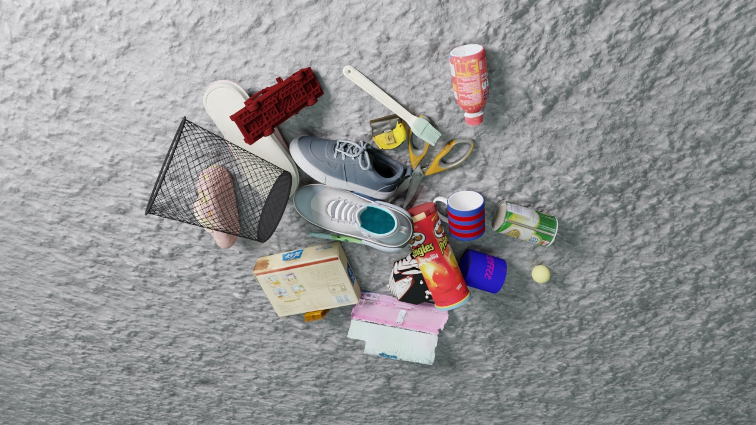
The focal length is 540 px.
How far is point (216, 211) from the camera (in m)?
1.093
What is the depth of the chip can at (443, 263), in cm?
113.0
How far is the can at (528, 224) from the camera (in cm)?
112.2
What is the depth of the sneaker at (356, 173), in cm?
103.9
